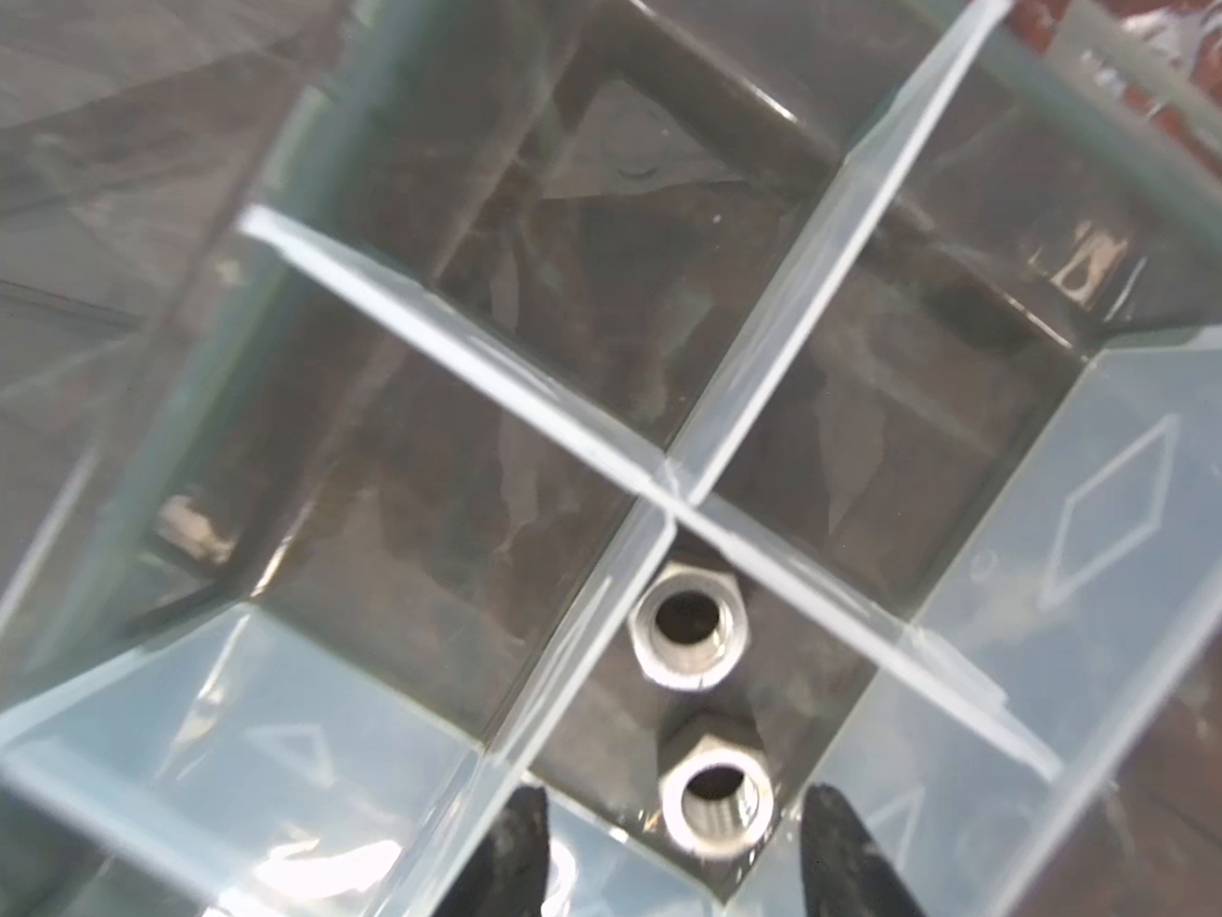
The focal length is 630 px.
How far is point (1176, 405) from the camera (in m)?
0.108
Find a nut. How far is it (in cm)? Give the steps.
Pixel: (718, 798)
Endpoints: (660, 794), (771, 781)
Apparent size = √((771 − 660)² + (794 − 781)²) = 112 px
Real size ≈ 2.4 cm
Depth = focal length × real size / apparent size = 630 × 2.4 / 112 = 13.5 cm
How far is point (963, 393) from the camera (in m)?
0.140
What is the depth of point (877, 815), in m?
0.117
